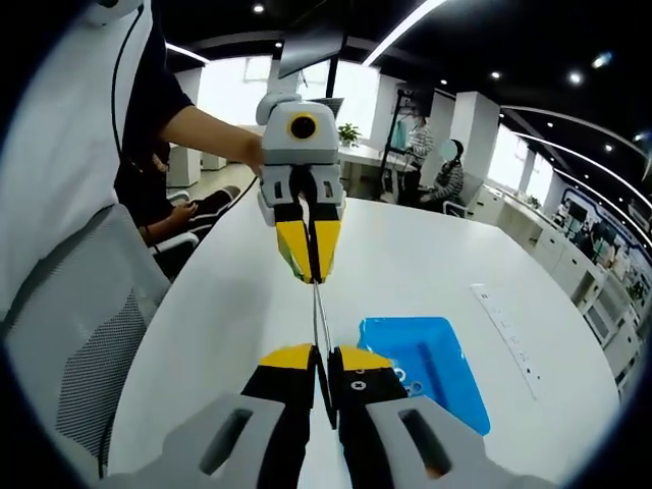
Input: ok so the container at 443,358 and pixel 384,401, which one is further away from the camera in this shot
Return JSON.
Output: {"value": "container at 443,358"}
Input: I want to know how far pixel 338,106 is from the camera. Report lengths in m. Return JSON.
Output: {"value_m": 0.674}
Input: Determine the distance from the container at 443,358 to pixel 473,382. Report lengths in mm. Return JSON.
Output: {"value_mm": 61}
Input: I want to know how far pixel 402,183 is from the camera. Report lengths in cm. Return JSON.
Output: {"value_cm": 228.8}
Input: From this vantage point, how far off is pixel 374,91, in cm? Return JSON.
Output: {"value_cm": 342.1}
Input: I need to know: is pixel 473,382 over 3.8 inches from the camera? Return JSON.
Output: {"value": true}
